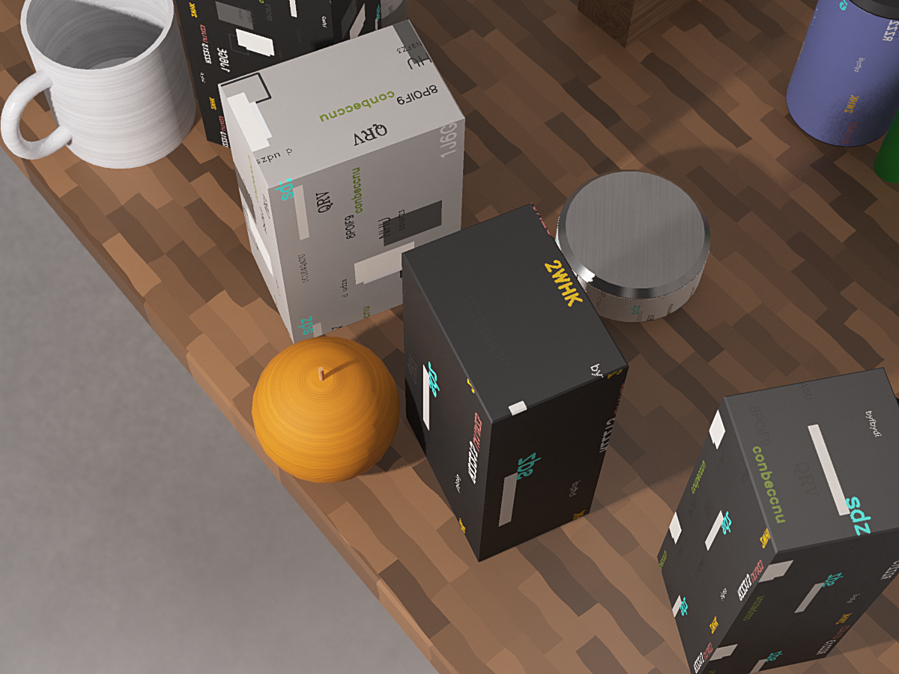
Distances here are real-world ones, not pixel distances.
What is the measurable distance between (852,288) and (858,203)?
0.06 meters

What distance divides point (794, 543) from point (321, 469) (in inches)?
10.17

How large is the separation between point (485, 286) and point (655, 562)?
20.3cm

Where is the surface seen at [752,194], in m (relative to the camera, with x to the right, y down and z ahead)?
(0.179, -0.084, 0.844)

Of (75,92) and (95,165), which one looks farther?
(95,165)

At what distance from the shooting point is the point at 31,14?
79.7 cm

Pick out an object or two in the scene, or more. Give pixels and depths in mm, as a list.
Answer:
- can (634, 243): 785 mm

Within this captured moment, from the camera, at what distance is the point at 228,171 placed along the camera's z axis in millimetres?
846

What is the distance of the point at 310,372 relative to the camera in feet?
2.31

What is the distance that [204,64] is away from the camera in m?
0.79

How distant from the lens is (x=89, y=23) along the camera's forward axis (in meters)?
0.85

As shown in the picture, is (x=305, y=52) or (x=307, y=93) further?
(x=305, y=52)

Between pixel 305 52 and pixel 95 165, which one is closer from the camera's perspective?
pixel 305 52

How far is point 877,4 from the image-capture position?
0.76 metres

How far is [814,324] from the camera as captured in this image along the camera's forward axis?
2.632 ft

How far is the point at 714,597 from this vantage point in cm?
63.7

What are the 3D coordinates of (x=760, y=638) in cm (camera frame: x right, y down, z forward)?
(14.1, 13.7, 64.9)

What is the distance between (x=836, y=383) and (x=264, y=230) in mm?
300
